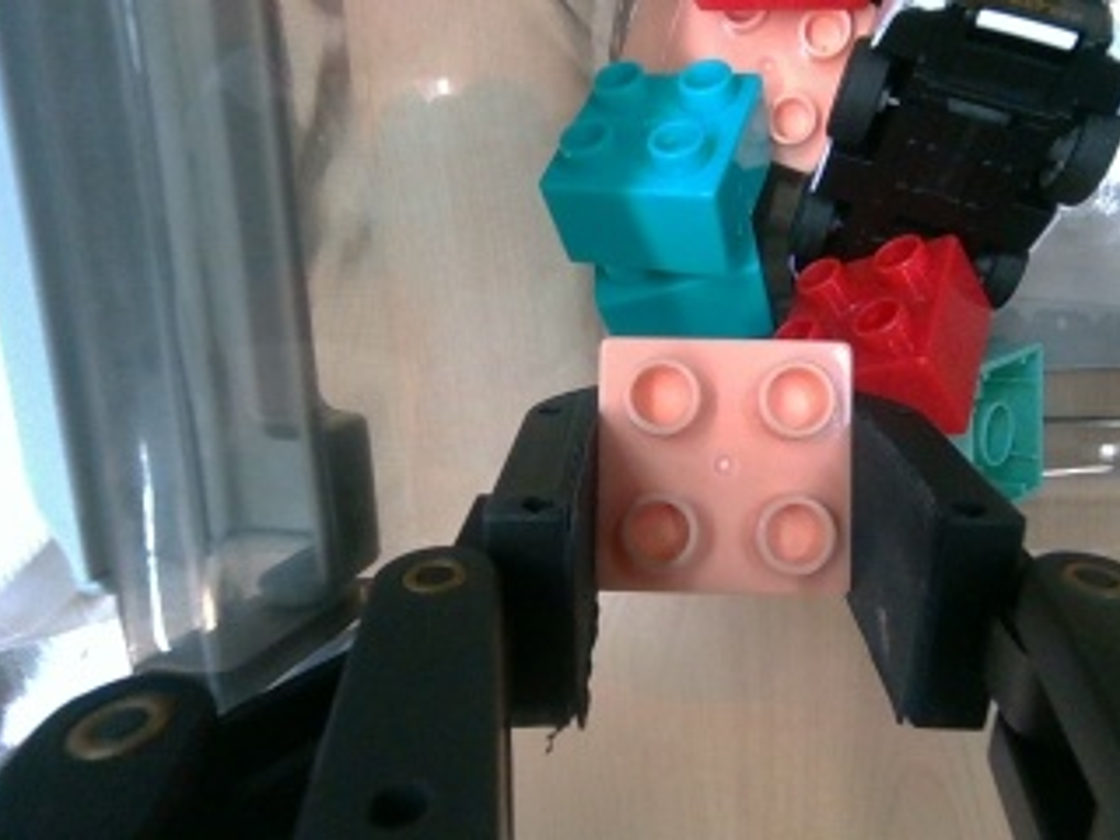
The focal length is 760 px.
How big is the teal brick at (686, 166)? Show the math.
True size ~ 3.9 cm
Endpoints: (551, 166), (768, 166)
Size in pixels = 768 - 551 = 217 px
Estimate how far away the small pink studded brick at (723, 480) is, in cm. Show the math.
True size ~ 3.3 cm
Endpoints: (722, 589), (726, 340)
Size in pixels = sqrt((726 - 722)**2 + (589 - 340)**2) = 249 px
Depth = focal length * true size / size in pixels = 760 * 3.3 / 249 = 10.1 cm
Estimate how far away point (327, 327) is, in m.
0.189
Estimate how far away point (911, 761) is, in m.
0.190
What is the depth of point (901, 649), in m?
0.081
